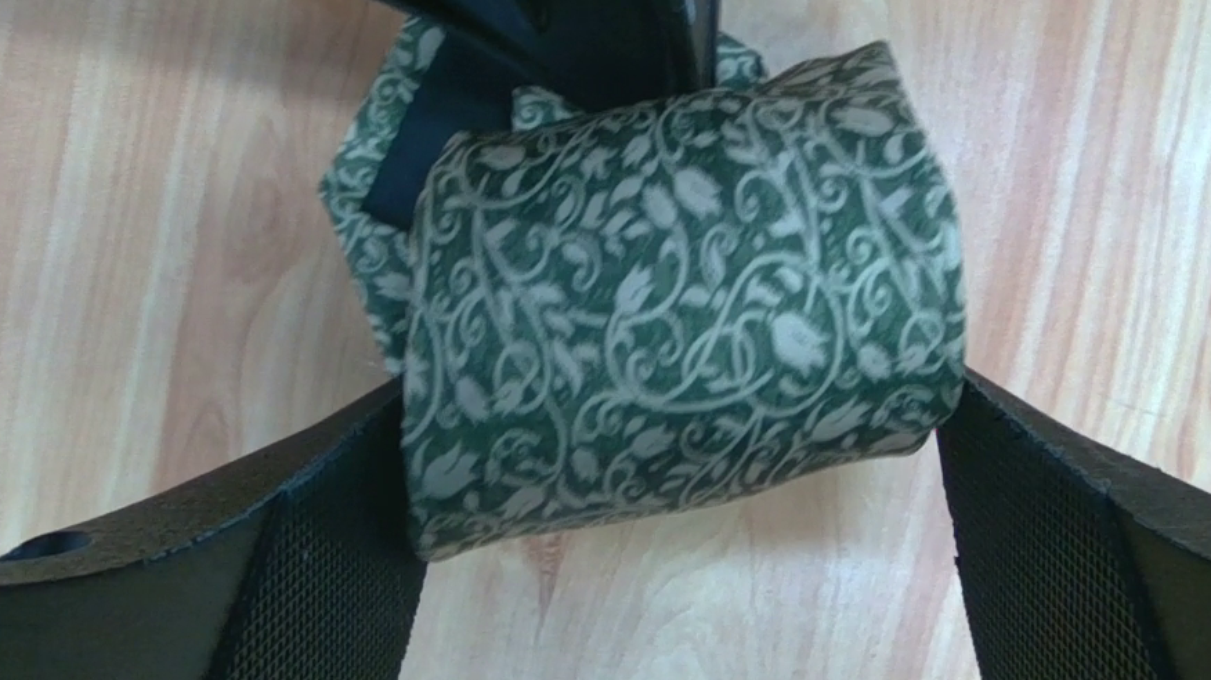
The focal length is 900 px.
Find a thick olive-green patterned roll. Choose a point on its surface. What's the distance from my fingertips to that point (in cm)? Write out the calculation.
Where the fingertips would meet: pixel (694, 386), depth ≈ 14.9 cm
Thick olive-green patterned roll: pixel (683, 343), depth ≈ 10.4 cm
Ahead = object depth − fingertip depth = 10.4 − 14.9 = -4.5 cm
Right of the fingertips ≈ -0.1 cm
Down from the fingertips ≈ -1.1 cm
Straight-line distance = √(ahead² + right² + down²) = √((-4.5)² + (-0.1)² + (-1.1)²) = 4.6 cm
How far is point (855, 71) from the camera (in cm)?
11.9
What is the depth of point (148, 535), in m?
0.077
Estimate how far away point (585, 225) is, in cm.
10.6
